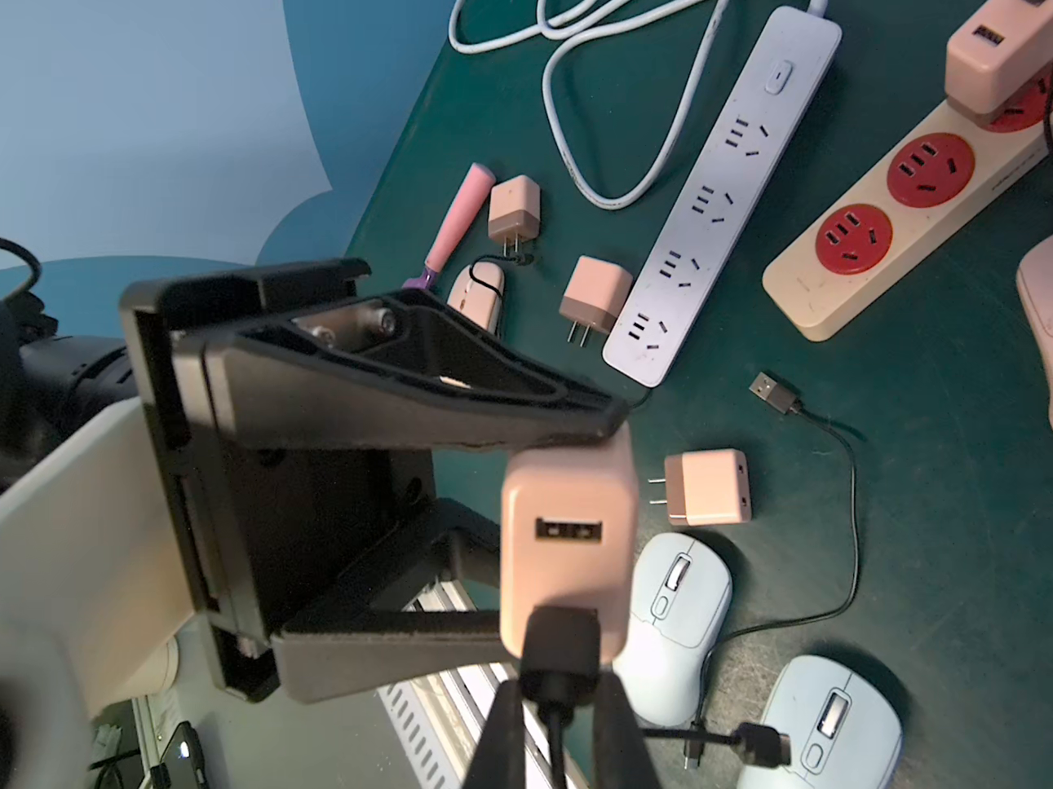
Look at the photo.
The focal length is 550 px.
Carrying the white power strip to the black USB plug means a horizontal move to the left in the frame.
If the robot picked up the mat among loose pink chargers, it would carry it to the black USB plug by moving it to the left in the frame.
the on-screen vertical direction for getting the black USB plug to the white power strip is up
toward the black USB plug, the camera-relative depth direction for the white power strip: closer
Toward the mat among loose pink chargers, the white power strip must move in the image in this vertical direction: down.
